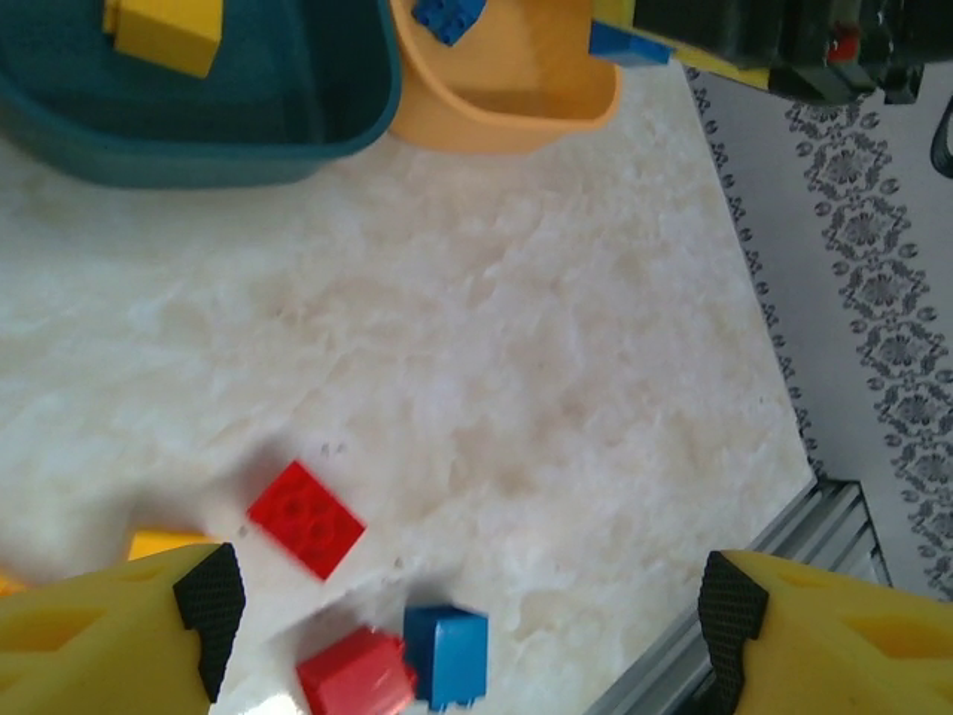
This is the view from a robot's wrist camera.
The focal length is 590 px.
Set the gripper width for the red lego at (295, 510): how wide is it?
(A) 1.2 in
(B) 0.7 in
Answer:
A
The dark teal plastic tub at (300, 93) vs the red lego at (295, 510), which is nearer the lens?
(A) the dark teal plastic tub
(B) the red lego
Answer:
B
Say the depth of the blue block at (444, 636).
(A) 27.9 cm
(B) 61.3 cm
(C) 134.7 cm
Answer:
A
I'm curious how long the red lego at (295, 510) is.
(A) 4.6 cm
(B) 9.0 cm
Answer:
A
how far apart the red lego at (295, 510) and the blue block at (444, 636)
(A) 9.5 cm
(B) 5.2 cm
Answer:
A
